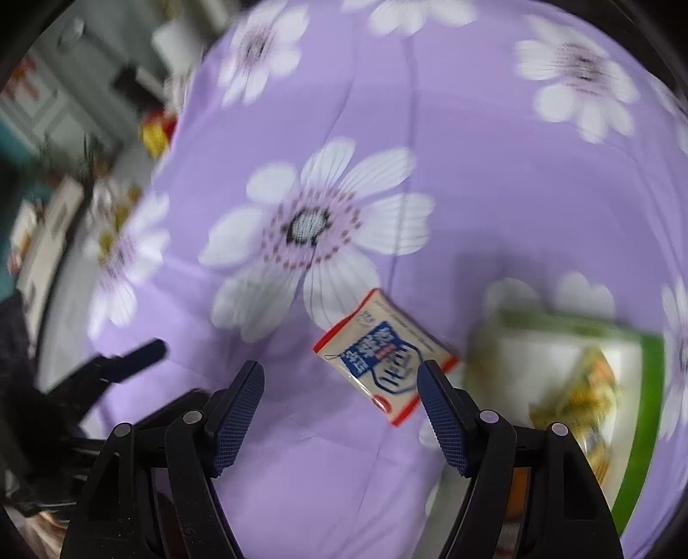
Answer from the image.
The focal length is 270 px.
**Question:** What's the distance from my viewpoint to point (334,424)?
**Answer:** approximately 19.4 centimetres

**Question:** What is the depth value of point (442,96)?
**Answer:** approximately 27.4 centimetres

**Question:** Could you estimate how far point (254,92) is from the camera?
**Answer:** approximately 36.5 centimetres

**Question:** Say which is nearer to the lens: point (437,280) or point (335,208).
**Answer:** point (437,280)

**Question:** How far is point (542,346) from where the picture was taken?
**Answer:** approximately 17.8 centimetres

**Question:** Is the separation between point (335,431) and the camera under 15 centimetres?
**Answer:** no

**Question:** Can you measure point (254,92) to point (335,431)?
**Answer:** approximately 53.4 centimetres

